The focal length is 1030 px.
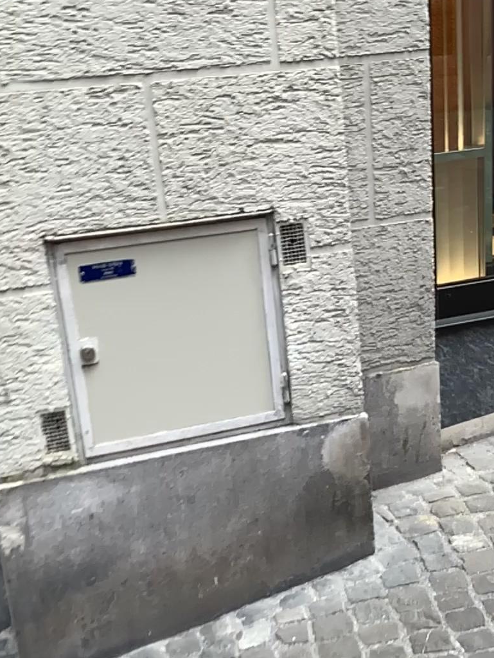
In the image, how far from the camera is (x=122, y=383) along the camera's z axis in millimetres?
2486

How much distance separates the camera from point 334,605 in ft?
8.46

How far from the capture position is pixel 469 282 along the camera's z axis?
10.7 feet

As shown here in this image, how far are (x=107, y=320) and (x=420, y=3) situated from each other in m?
1.26

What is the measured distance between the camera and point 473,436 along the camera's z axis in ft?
10.6

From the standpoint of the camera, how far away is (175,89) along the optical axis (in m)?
2.39

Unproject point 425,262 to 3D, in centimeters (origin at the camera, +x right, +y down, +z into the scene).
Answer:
(52, -19, 302)

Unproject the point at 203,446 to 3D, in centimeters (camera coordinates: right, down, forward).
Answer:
(-11, 29, 256)

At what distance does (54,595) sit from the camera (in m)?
2.54

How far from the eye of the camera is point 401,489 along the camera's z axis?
304 cm

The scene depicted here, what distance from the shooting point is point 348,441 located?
266cm

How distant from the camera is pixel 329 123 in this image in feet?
8.31

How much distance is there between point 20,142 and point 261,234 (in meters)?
0.60

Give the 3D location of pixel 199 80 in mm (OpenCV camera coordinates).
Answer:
(-108, -568, 2398)

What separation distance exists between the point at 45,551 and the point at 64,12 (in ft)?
4.10
